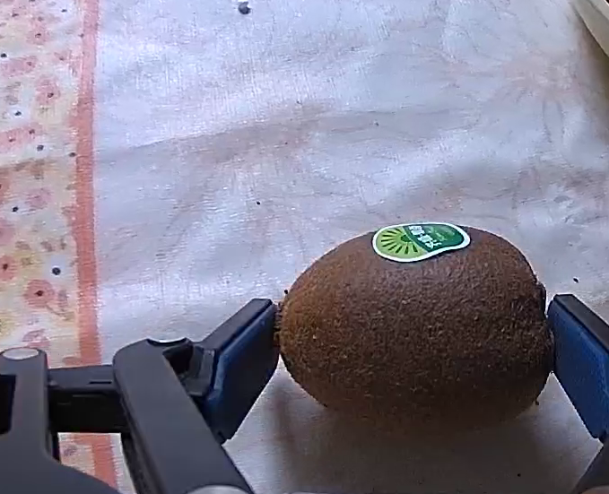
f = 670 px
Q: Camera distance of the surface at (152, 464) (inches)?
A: Approximately 3.0 inches
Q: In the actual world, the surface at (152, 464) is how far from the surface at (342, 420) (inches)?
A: Approximately 4.0 inches
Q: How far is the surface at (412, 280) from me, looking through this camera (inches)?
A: Approximately 5.3 inches
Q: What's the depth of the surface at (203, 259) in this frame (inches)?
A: Approximately 7.5 inches
